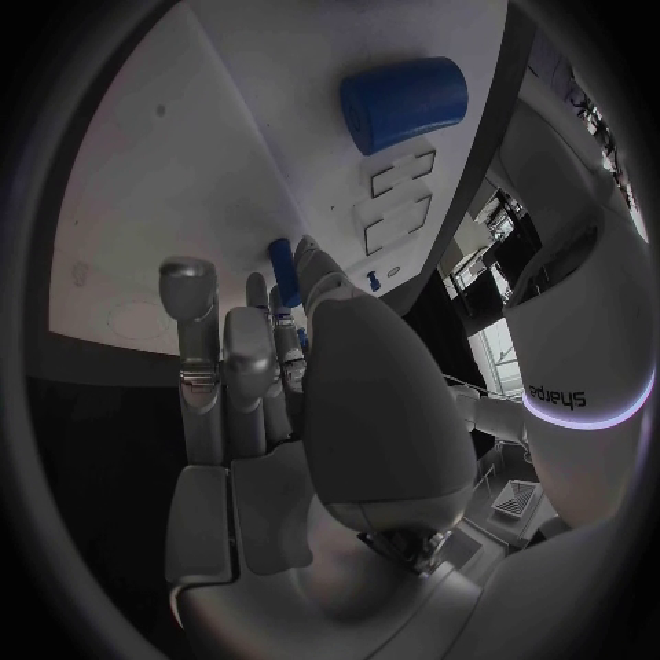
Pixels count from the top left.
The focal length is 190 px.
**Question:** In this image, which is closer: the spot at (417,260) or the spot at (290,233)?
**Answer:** the spot at (290,233)

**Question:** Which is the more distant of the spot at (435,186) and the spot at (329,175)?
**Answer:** the spot at (435,186)

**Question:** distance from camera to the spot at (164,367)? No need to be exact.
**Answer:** ~21 centimetres

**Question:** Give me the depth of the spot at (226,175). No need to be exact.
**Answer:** ~7 centimetres

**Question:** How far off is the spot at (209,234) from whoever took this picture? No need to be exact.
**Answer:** ~9 centimetres

